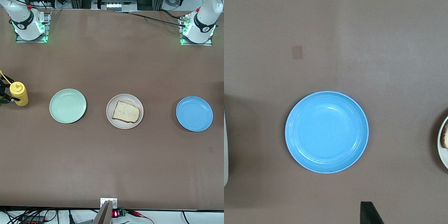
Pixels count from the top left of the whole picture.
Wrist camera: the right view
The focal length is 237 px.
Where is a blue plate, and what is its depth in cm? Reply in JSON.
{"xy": [326, 132], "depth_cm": 57.5}
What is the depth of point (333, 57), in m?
0.559
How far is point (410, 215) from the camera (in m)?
0.618
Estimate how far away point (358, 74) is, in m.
0.566
